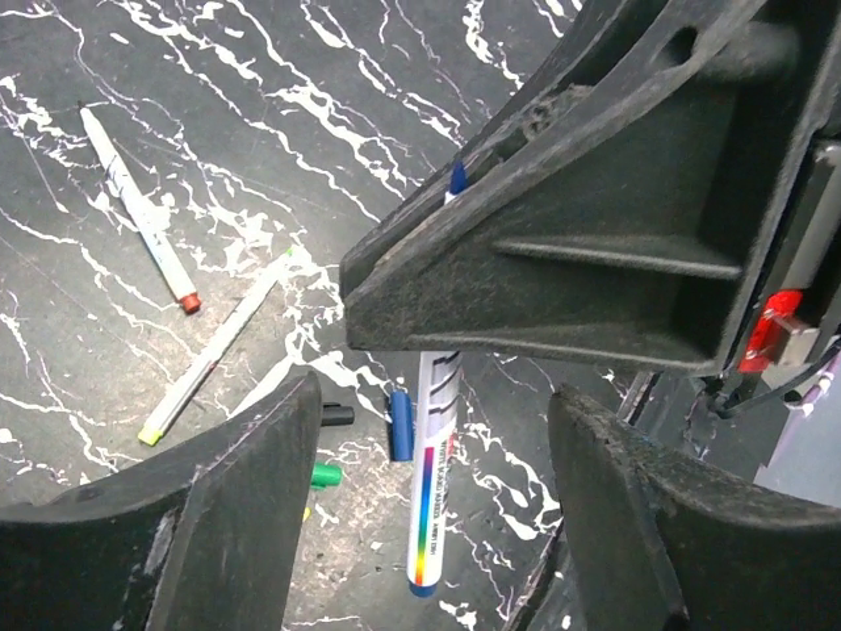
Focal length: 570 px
(1) From the tips of the fingers, how far forward along the approach axis is the blue cap at (400, 423)? Roughly is fine.
Solution: 91mm
(2) Sideways move to line up with the blue cap at (400, 423), please. Roughly is fine.
Solution: 21mm left
